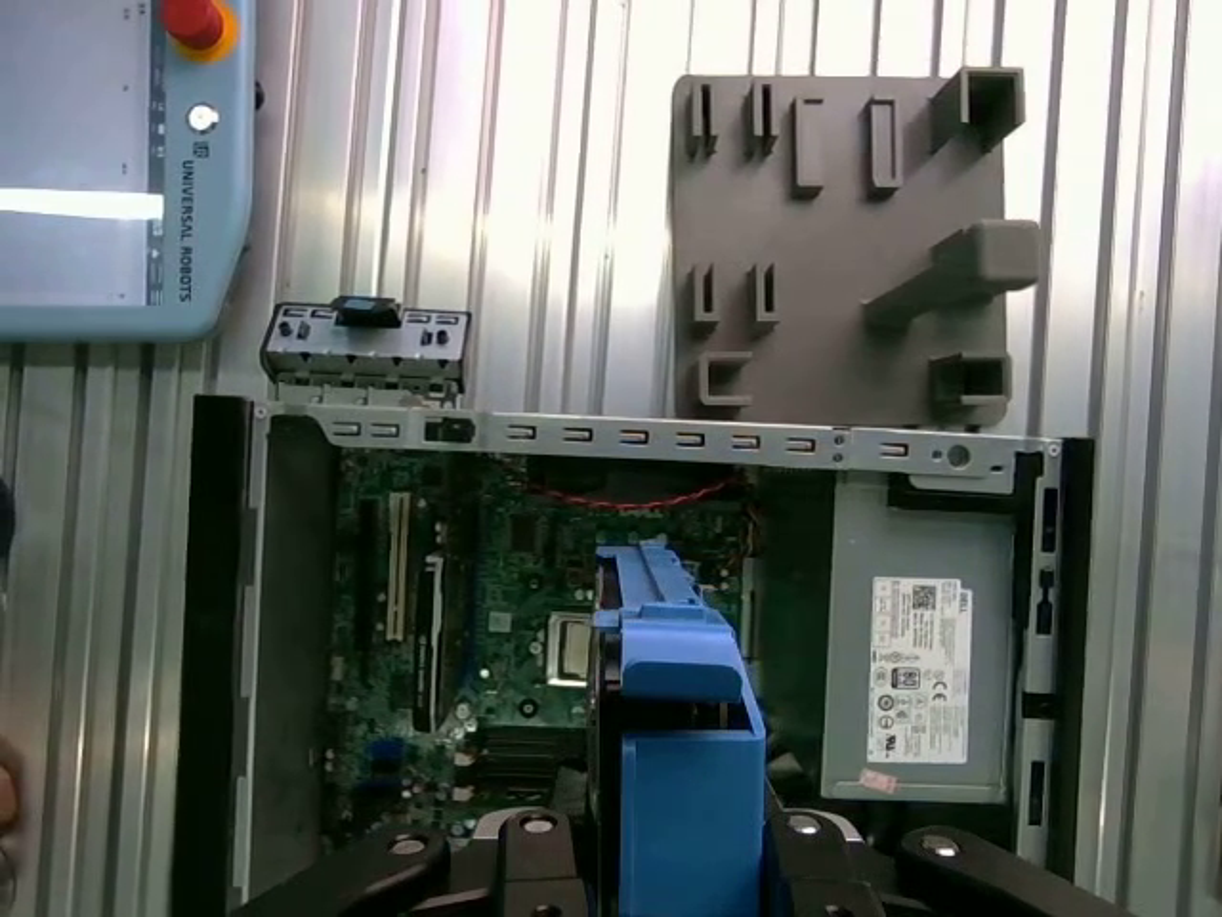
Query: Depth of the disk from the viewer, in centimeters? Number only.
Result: 11.0
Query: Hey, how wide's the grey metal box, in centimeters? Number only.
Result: 7.8
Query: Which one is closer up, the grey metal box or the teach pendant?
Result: grey metal box
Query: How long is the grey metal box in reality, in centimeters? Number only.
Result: 12.1
